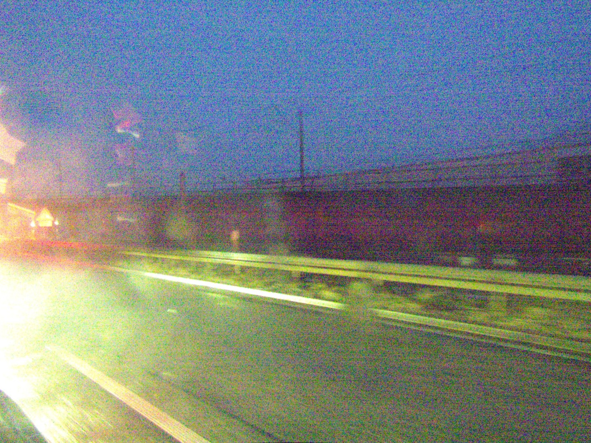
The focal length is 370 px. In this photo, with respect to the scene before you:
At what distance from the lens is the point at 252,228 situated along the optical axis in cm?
3791

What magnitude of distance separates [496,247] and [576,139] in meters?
6.75

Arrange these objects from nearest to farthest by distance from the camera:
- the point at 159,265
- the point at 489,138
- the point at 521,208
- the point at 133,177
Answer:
the point at 159,265 < the point at 521,208 < the point at 489,138 < the point at 133,177

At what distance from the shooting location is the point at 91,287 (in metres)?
9.19

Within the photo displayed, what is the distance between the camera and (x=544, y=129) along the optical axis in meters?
19.6

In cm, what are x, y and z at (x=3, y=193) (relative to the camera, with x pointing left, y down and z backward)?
(1652, -155, -2092)

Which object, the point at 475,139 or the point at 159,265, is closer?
the point at 159,265

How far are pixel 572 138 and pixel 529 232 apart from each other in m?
5.13

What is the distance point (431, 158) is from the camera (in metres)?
24.1

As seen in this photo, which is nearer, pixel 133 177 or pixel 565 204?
pixel 565 204

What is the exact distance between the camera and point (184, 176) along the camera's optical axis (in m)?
20.3

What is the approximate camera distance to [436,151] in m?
23.8

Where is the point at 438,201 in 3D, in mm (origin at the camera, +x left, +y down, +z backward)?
(-6386, -861, -16426)

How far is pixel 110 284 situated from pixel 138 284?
69cm

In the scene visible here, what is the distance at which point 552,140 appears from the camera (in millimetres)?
19544

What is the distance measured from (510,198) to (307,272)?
11.1 m

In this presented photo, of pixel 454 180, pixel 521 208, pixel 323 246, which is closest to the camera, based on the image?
pixel 521 208

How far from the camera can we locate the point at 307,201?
21816 mm

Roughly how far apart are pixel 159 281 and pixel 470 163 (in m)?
19.8

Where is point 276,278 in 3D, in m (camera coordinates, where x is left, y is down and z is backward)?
(0.44, 1.27, -8.42)

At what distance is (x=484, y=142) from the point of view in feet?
71.6

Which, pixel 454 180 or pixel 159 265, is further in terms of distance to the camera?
pixel 454 180

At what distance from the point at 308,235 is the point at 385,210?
1341 cm
